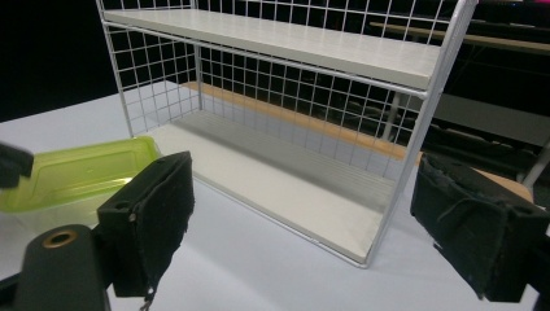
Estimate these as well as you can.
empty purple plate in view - no
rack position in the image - <422, 91>
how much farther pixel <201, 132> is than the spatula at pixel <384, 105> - not found
